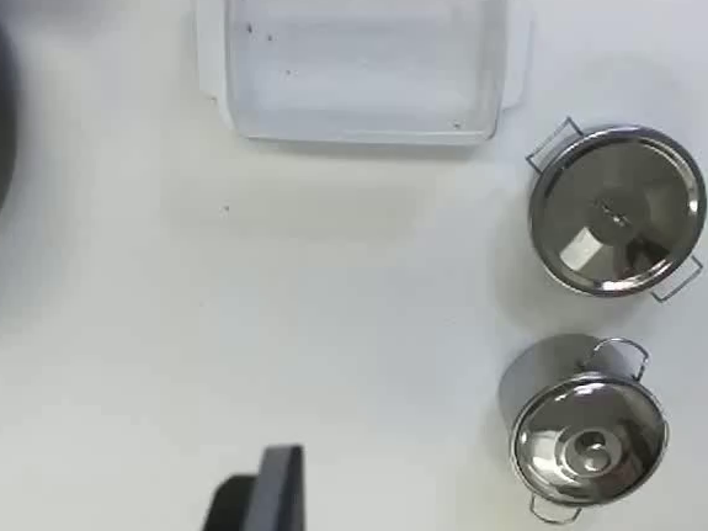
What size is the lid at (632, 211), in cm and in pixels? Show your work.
Real size ≈ 9.6 cm
Opposite edges: (531, 211), (704, 211)
Apparent size = 704 - 531 = 173 px
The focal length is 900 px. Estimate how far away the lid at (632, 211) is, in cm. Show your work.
Depth = focal length * real size / apparent size = 900 * 9.6 / 173 = 49.9 cm
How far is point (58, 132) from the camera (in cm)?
54.1
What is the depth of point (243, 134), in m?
0.521
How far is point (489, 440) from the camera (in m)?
0.630
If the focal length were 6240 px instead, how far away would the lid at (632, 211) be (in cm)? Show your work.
Depth = focal length * real size / apparent size = 6240 * 9.6 / 173 = 346.3 cm
